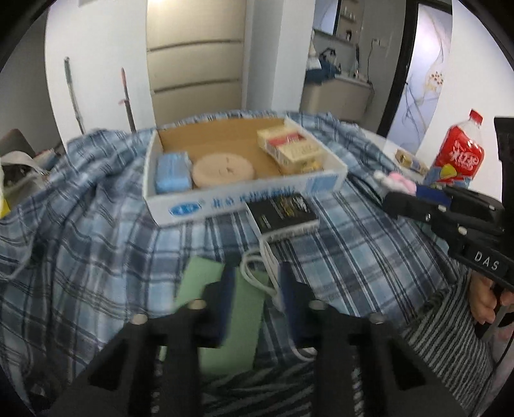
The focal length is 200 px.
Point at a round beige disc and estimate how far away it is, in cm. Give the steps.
Position in the image: (223, 168)
Endpoints: (191, 173), (251, 163)
Span in pixels = sqrt((251 - 191)^2 + (173 - 163)^2) = 61 px
Physical span: about 7.9 cm
Depth = focal length * physical span / span in pixels = 200 * 7.9 / 61 = 25.9 cm
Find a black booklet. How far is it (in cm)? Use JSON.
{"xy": [283, 213], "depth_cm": 19.2}
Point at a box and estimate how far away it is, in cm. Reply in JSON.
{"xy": [242, 201], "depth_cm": 20.5}
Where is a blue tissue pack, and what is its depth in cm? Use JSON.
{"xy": [172, 172], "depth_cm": 21.7}
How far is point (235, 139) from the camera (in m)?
0.333
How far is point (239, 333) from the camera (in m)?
0.128
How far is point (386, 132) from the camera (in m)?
1.560
